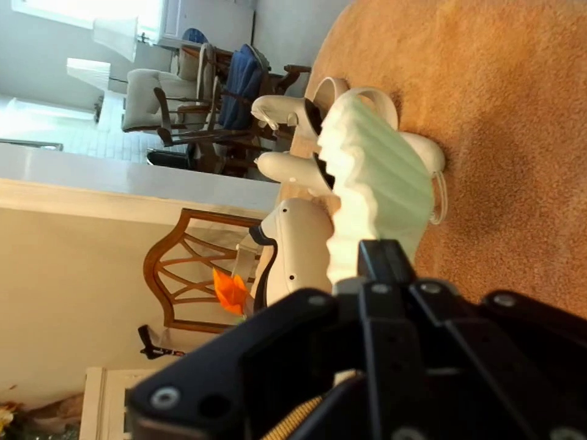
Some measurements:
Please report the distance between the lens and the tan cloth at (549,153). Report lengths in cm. 33.0 cm
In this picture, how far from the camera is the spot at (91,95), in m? 5.022 m
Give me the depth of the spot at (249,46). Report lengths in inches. 110.9 in
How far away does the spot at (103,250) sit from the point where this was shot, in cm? 171.6 cm
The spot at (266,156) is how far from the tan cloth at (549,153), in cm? 32.4 cm
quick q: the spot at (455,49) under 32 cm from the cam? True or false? false
